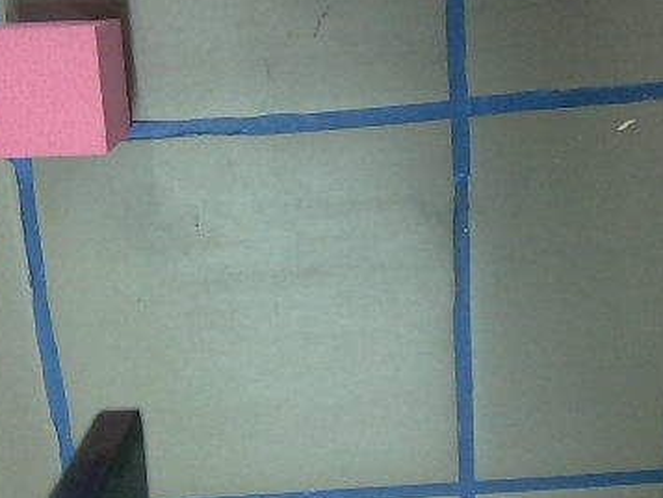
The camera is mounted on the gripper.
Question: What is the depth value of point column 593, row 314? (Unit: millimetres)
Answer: The camera is 495 mm from point column 593, row 314.

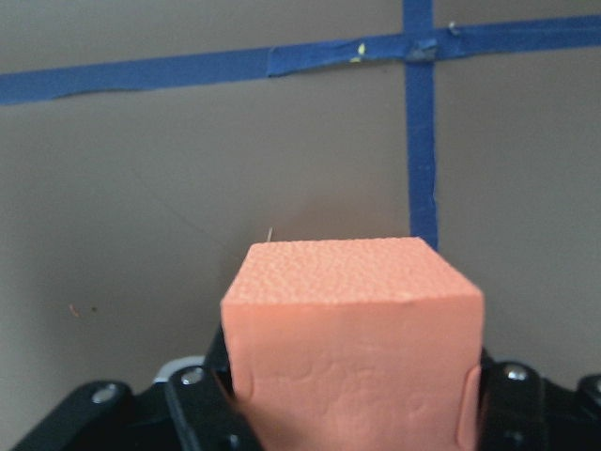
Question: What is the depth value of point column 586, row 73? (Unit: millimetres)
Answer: The camera is 147 mm from point column 586, row 73.

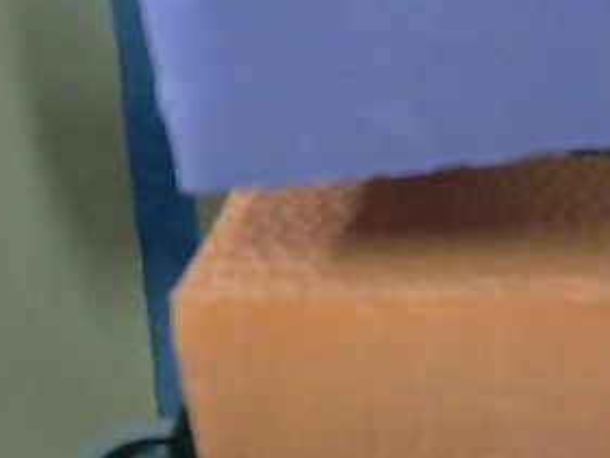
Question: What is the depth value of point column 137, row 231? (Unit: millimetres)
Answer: The camera is 166 mm from point column 137, row 231.

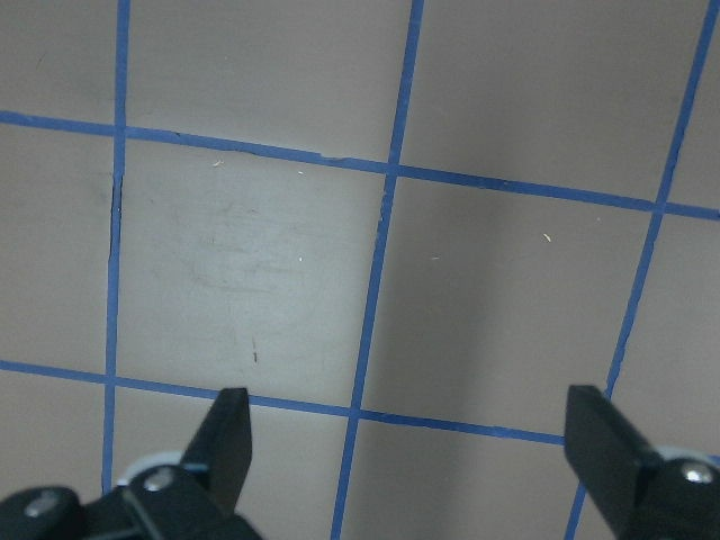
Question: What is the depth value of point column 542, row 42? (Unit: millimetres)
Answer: The camera is 437 mm from point column 542, row 42.

